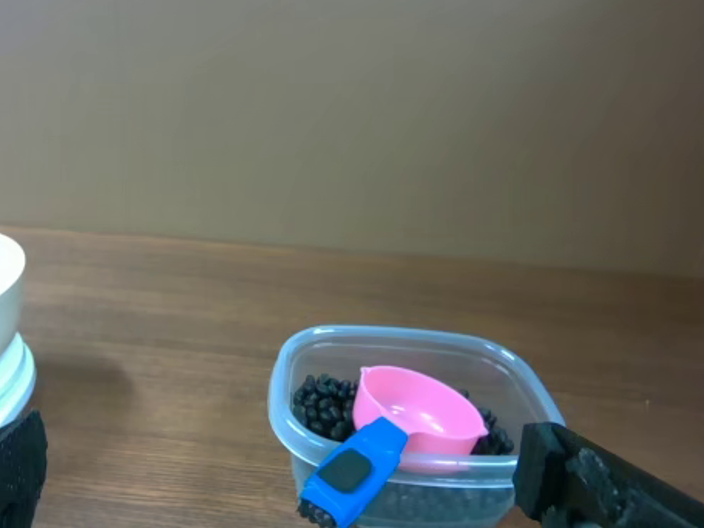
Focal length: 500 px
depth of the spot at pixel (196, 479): 29.9 centimetres
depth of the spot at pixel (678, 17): 55.7 centimetres
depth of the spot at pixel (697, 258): 68.4 centimetres
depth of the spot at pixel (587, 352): 49.4 centimetres
